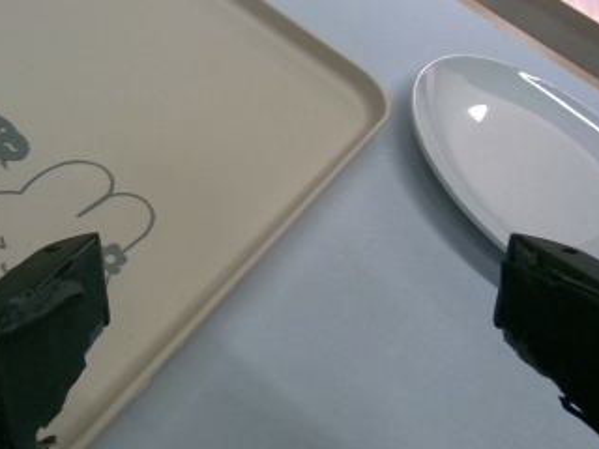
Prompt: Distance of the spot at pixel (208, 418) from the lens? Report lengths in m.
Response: It's 0.133 m away.

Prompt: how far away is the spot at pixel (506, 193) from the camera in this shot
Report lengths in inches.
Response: That's 10.0 in.

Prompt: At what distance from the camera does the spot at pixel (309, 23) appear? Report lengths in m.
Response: About 0.292 m from the camera.

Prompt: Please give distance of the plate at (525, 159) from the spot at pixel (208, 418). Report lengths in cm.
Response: Best guess: 25.4 cm.

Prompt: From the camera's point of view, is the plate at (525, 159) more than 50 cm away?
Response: No.

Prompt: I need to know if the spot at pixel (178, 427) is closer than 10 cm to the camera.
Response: No.

